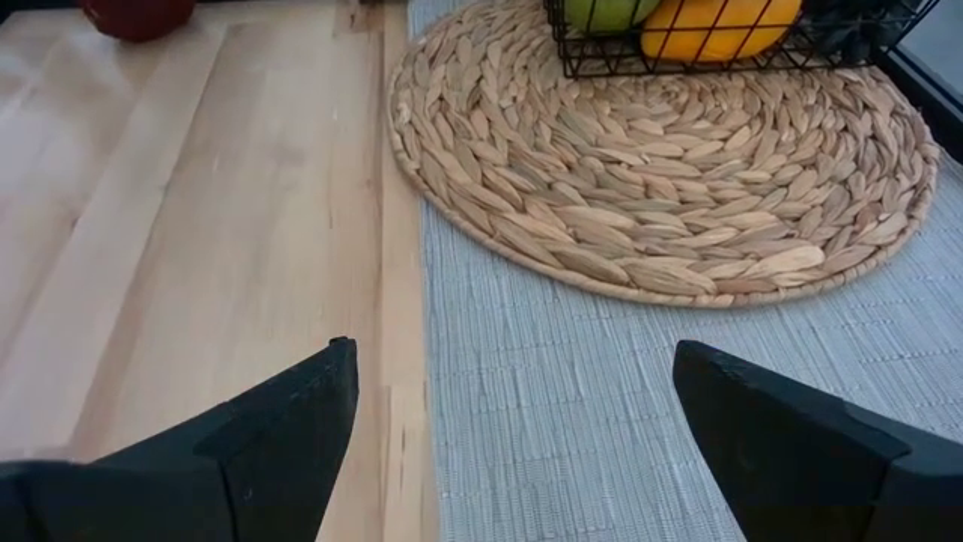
From the wrist camera view, how far is the grey placemat @ 604,407 from the fingertips (centimeters)? Round it. Return JSON. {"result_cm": 13}
